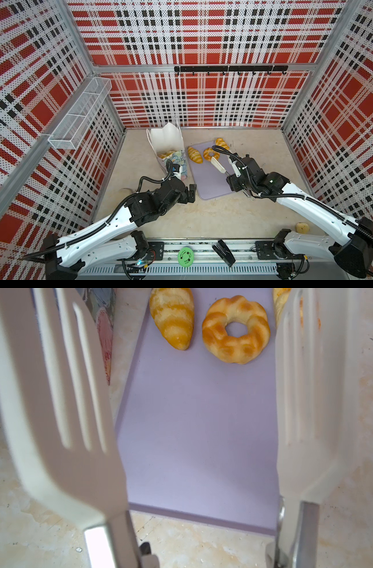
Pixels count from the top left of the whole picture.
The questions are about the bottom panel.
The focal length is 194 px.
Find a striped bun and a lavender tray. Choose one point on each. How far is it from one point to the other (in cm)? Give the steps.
Striped bun: pixel (172, 311), depth ≈ 27.7 cm
Lavender tray: pixel (196, 424), depth ≈ 28.1 cm
Difference across the image ≈ 15.6 cm
Depth difference = 28.1 − 27.7 = 0.4 cm
Total distance = √(difference across the image² + depth difference²) = √(15.6² + 0.4²) = 15.6 cm
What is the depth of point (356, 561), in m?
0.248
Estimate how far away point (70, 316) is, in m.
0.060
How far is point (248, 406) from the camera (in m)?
0.286
